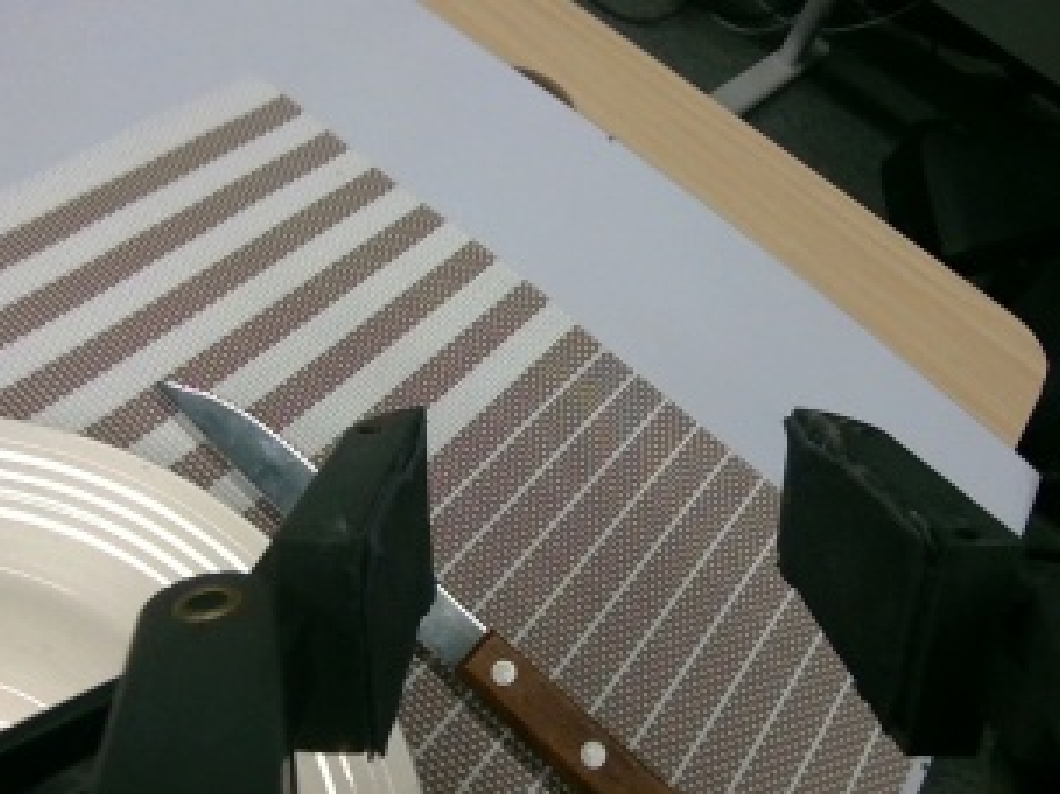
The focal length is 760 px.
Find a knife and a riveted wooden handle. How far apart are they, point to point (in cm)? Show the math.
Knife: pixel (575, 760), depth ≈ 17.3 cm
Riveted wooden handle: pixel (512, 680), depth ≈ 17.9 cm
Gap across the image ≈ 2.2 cm
Depth gap = 17.9 − 17.3 = 0.6 cm
Straight-line distance = √(gap across the image² + depth gap²) = √(2.2² + 0.6²) = 2.3 cm
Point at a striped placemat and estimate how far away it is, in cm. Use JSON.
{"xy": [215, 257], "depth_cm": 22.9}
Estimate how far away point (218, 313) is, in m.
0.22
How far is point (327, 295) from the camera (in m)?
0.23
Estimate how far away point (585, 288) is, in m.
0.26
